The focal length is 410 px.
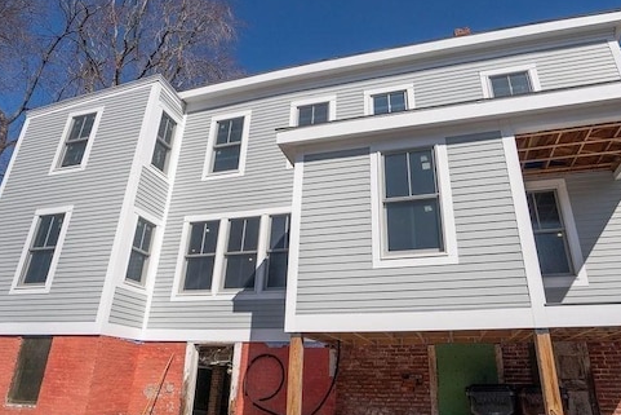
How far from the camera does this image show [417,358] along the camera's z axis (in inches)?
297

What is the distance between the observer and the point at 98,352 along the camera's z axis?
8.18 metres

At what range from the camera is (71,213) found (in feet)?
33.0

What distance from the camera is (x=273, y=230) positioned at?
31.6ft

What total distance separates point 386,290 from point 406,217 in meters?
1.14

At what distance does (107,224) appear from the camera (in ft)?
31.2

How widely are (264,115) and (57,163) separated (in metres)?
5.60

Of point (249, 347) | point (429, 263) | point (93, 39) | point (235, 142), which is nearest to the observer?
point (429, 263)

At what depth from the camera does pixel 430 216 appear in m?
5.90

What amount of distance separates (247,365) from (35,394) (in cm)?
417

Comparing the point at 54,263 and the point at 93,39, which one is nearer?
the point at 54,263

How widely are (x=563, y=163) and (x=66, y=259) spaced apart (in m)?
10.5

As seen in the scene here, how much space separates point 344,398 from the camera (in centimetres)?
771

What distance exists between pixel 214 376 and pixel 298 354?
21.3 ft

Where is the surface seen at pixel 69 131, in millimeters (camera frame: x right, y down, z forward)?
(-6611, -2091, 11626)

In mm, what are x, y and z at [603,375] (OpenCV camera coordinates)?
(4986, 2854, 6709)

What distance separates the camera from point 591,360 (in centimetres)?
684

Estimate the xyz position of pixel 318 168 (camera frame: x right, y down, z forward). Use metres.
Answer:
(0.14, -0.64, 6.74)

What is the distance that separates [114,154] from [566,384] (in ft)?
35.8

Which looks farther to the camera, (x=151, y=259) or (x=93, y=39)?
(x=93, y=39)

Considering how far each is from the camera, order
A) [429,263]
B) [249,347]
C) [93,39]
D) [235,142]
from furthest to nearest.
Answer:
[93,39] → [235,142] → [249,347] → [429,263]

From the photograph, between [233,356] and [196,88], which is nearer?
[233,356]

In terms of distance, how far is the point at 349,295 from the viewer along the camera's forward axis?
18.9ft
